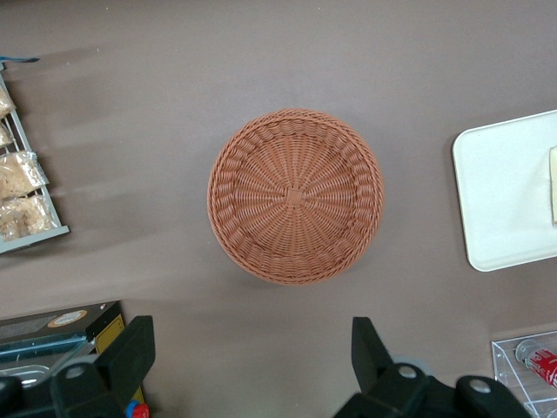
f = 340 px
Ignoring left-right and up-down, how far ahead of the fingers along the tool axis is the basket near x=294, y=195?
444mm

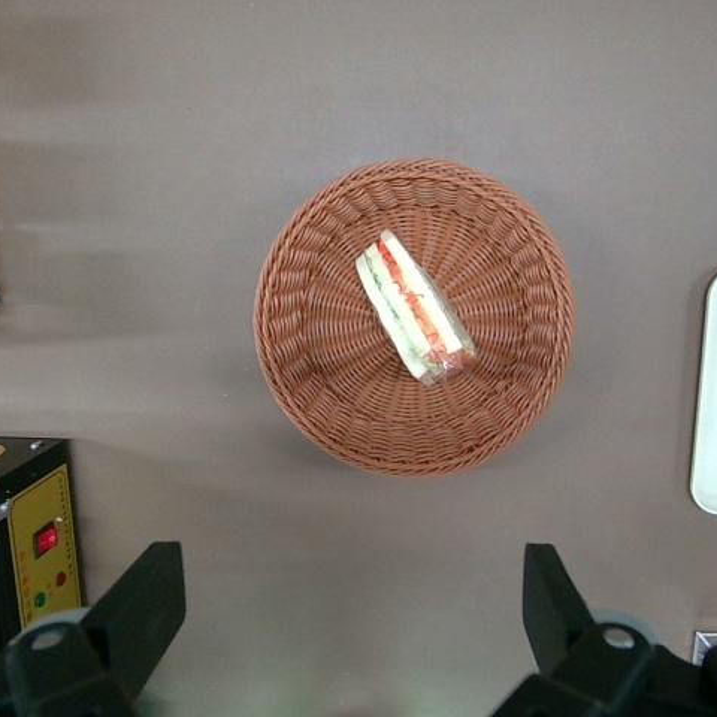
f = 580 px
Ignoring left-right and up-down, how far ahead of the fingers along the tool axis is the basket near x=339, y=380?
423mm

